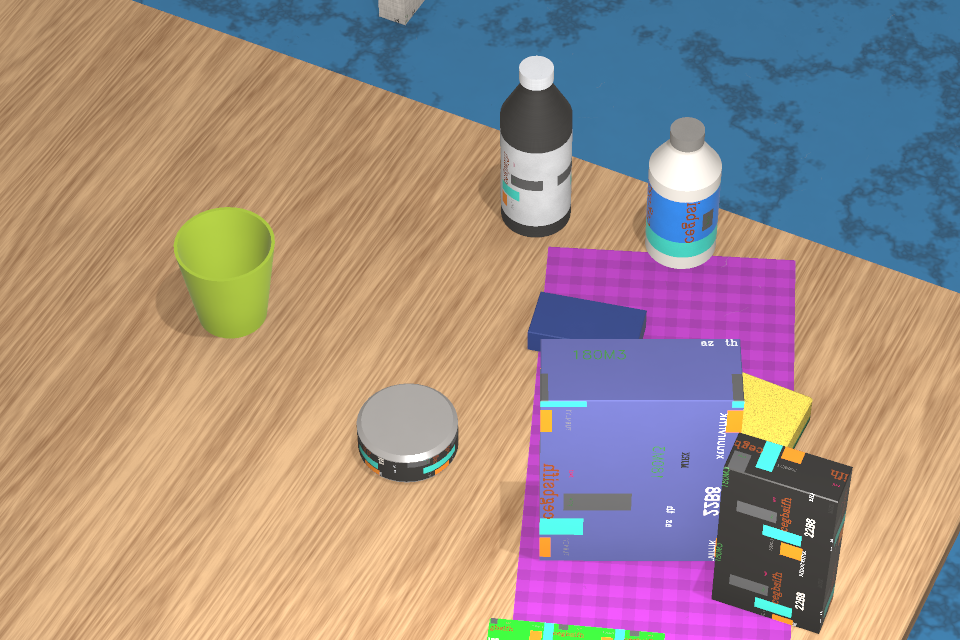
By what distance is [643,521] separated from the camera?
212.7 centimetres

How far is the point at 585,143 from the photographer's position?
3.759 meters

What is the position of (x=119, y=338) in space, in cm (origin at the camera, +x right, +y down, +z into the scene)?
(-31.6, 1.6, 233.4)

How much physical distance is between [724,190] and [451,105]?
0.418 meters

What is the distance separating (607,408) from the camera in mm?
2020

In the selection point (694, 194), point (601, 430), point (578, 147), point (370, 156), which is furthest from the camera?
point (578, 147)

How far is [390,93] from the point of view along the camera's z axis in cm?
253.3

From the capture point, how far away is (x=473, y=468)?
2234mm

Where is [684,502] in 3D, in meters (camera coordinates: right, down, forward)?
(0.162, 0.145, 2.107)

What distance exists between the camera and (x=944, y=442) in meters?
2.246

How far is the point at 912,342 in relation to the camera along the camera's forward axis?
91.33 inches

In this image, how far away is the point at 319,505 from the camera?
221.1 centimetres

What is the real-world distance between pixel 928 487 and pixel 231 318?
612 mm

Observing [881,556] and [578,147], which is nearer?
[881,556]

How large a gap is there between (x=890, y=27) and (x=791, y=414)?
5.862 feet

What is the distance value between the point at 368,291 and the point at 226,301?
5.73 inches

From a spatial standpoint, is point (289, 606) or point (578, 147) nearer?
point (289, 606)
